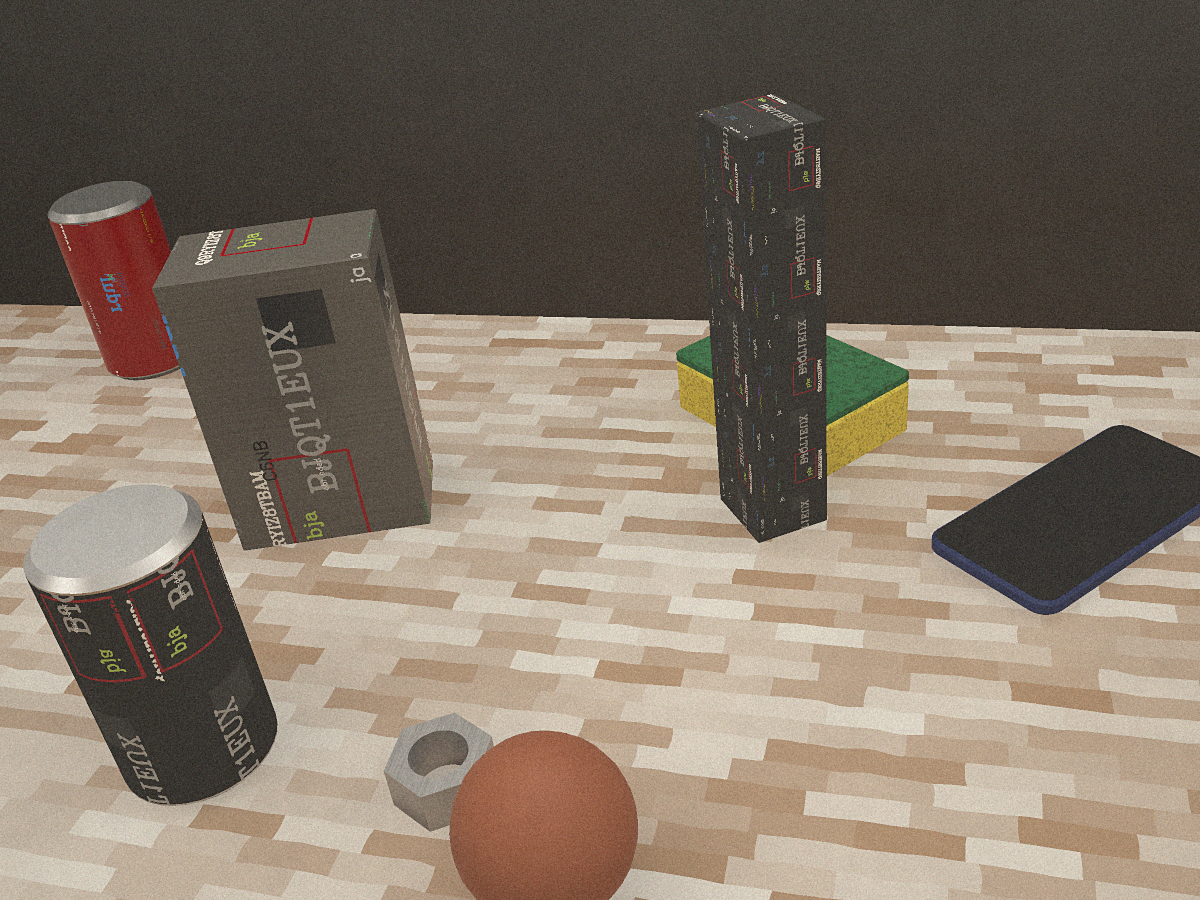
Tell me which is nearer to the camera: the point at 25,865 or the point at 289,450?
the point at 25,865

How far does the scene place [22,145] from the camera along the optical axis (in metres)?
1.08

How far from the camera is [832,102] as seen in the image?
2.860 ft

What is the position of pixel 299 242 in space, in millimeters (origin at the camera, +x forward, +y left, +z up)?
(573, 146, 101)

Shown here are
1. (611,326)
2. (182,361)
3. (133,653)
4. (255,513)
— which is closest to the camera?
(133,653)

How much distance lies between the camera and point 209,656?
0.46 m

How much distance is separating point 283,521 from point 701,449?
0.23 meters

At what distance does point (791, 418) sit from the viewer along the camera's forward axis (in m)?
0.56

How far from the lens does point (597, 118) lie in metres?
0.93

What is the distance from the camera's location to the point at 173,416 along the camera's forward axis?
2.513 ft

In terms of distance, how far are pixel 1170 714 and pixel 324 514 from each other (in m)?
0.41

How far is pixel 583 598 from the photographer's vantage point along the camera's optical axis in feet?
1.87

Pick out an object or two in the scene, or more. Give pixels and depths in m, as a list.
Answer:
- phone (1076, 519): 0.567 m
- ball (543, 821): 0.386 m

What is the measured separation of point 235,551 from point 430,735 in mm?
209

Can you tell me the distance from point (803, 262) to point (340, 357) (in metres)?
0.23

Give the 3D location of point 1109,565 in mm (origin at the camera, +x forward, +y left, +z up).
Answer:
(537, -233, -53)

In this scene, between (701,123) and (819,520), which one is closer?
(701,123)

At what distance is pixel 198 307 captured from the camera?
0.56m
